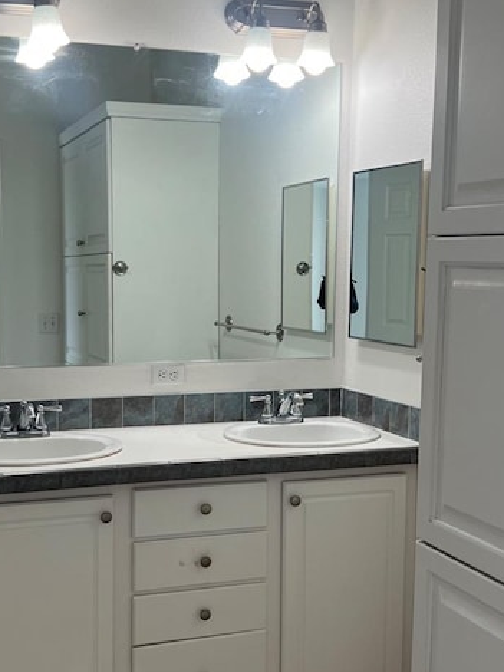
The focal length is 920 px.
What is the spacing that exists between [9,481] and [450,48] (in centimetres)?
138

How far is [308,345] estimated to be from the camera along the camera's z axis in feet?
10.2

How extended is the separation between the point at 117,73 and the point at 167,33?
0.20 m

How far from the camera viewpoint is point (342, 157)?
311 cm

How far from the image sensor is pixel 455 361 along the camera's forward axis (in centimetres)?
163

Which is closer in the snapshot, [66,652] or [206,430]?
[66,652]

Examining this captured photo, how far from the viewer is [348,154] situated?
3.12 m

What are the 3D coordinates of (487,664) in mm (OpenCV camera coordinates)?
(395, 552, 1549)

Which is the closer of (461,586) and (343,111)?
(461,586)

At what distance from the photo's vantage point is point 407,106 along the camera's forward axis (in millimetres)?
2789

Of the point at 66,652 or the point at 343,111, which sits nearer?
the point at 66,652

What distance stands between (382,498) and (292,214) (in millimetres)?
998

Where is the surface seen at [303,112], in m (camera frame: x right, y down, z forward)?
(0.17, -0.73, 3.06)

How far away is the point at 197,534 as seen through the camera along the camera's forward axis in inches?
96.3

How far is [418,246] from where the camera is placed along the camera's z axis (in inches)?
106

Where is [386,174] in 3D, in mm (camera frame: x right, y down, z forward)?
(406, -488, 2847)

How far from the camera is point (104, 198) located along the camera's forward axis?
283cm

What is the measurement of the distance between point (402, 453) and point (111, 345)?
0.95 metres

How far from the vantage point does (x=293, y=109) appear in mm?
3054

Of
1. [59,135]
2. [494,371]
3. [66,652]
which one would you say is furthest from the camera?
[59,135]

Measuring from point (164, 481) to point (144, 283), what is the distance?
76 centimetres

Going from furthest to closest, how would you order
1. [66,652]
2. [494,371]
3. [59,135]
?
[59,135], [66,652], [494,371]

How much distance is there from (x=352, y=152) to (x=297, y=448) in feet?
3.56
